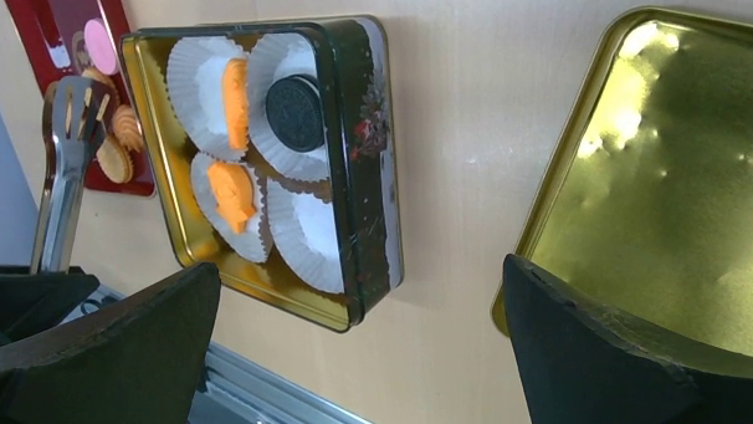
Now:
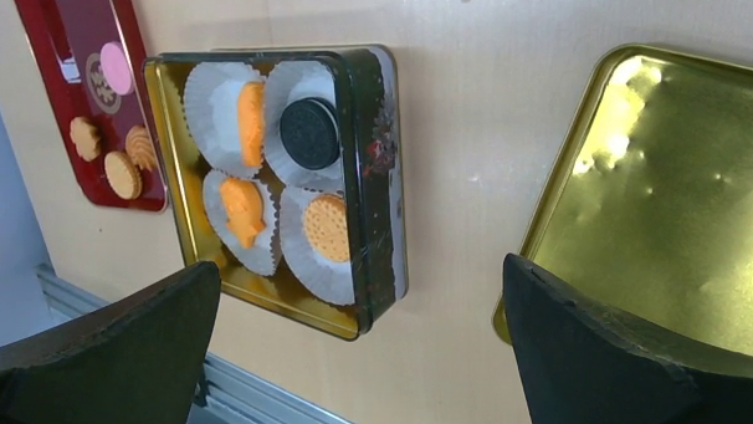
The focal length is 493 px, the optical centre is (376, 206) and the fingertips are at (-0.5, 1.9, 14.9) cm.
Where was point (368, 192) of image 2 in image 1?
[357, 175]
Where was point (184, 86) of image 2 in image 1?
[167, 64]
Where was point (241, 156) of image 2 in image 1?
[228, 138]
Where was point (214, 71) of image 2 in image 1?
[197, 47]
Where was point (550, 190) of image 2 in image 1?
[553, 174]
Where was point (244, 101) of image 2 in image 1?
[227, 79]
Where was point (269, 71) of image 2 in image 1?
[251, 46]
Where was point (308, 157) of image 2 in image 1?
[296, 138]
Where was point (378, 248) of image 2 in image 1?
[369, 235]
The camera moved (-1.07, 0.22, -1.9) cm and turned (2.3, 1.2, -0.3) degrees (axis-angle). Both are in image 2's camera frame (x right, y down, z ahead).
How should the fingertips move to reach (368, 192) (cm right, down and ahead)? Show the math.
Match in image 1: (357, 175)
Lens distortion: small
With the camera's turn undone = (357, 175) rotated by (-2.3, -1.2, 0.3) degrees = (347, 195)
Disparity in x = 347 − 368 = -21 px
Pixels from centre = 347 − 376 = -29 px
Depth = (focal length × move right − pixels from centre × move ahead) ÷ disparity = (493 × (-1.07) − (-29) × (-1.9)) ÷ (-21) = (-527.51 − 55.1) ÷ (-21) = -582.61 ÷ (-21) = 27.7 cm
Right of the camera = (x − centre x) × depth ÷ focal length = (368 − 376) × 27.7 ÷ 493 = -0.4 cm
Down from the camera = (y − centre y) × depth ÷ focal length = (192 − 206) × 27.7 ÷ 493 = -0.8 cm
Offset = (right, down, depth) − fingertips = (-0.4, -0.8, 27.7) − (-0.5, 1.9, 14.9) = (0.1, -2.7, 12.8) cm
Between the fingers? no
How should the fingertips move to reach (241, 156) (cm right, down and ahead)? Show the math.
Match in image 1: (228, 138)
Lens distortion: small
With the camera's turn undone = (228, 138) rotated by (-2.3, -1.2, 0.3) degrees = (218, 157)
Disparity in x = 218 − 241 = -23 px
Pixels from centre = 218 − 376 = -158 px
Depth = (focal length × move right − pixels from centre × move ahead) ÷ disparity = (493 × (-1.07) − (-158) × (-1.9)) ÷ (-23) = (-527.51 − 300.2) ÷ (-23) = -827.71 ÷ (-23) = 36.0 cm
Right of the camera = (x − centre x) × depth ÷ focal length = (241 − 376) × 36.0 ÷ 493 = -9.9 cm
Down from the camera = (y − centre y) × depth ÷ focal length = (156 − 206) × 36.0 ÷ 493 = -3.7 cm
Offset = (right, down, depth) − fingertips = (-9.9, -3.7, 36.0) − (-0.5, 1.9, 14.9) = (-9.4, -5.6, 21.1) cm
Between the fingers? no
